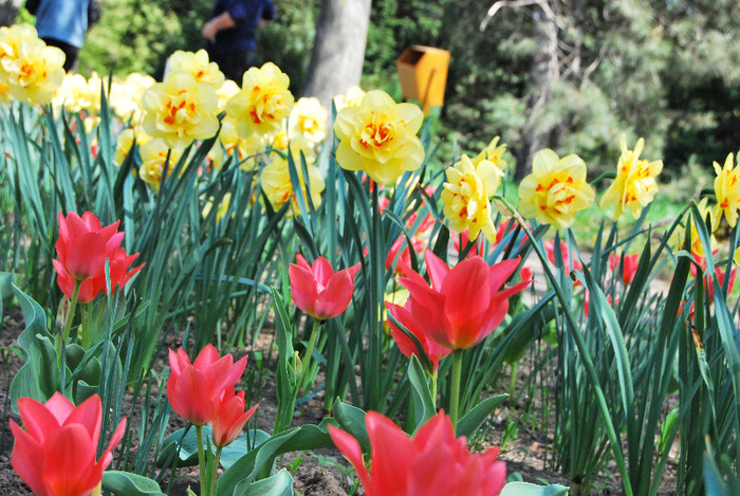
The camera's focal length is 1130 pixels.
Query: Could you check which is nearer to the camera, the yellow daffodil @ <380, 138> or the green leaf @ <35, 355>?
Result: The green leaf is closest.
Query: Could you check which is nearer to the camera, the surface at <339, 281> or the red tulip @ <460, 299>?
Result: The red tulip @ <460, 299> is closest.
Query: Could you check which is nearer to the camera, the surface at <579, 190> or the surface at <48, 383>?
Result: The surface at <48, 383> is closest.
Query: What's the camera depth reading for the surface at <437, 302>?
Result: Around 72.5 centimeters.
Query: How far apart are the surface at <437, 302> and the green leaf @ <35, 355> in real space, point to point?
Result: About 33.7 centimeters.
